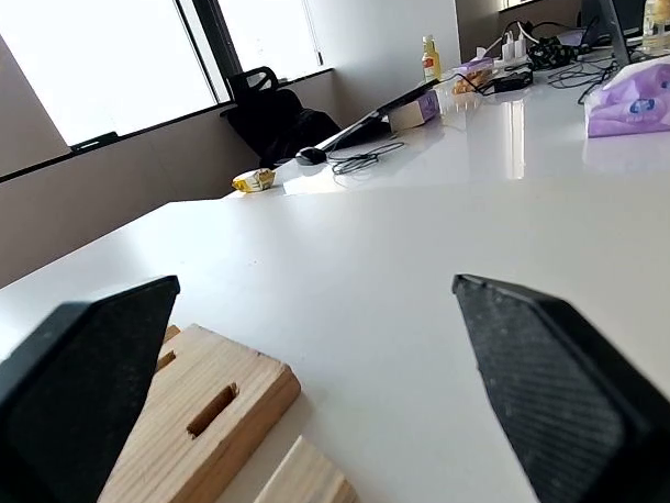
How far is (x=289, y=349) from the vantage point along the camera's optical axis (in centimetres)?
27.1

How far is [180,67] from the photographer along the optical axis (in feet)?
5.578

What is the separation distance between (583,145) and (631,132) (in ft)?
0.175

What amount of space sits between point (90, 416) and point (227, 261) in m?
0.424

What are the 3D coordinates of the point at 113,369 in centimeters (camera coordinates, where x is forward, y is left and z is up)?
(6.8, 4.6, -2.5)

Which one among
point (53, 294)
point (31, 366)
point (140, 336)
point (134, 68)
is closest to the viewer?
point (31, 366)

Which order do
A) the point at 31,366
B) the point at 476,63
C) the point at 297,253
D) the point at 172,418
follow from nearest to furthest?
1. the point at 31,366
2. the point at 172,418
3. the point at 297,253
4. the point at 476,63

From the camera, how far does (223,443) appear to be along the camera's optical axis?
0.183 m

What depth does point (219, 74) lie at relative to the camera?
179.5 cm

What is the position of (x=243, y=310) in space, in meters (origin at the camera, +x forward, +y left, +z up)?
(0.346, 0.097, -0.062)

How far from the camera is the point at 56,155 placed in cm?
121.4

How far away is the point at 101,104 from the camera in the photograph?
142.1cm

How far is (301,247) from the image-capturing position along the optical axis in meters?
0.445

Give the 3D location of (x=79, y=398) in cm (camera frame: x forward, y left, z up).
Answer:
(5.9, 4.7, -2.7)

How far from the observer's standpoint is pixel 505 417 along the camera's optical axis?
0.074 metres

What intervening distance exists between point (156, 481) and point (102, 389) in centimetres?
15.1

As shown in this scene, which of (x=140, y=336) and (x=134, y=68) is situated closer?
(x=140, y=336)

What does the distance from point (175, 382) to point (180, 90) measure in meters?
1.845

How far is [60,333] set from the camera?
5.8 centimetres

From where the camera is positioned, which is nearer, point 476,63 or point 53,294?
point 53,294

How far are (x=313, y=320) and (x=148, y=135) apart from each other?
4.887 ft

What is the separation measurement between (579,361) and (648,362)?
7.53 inches

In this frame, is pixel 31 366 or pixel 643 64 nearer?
pixel 31 366
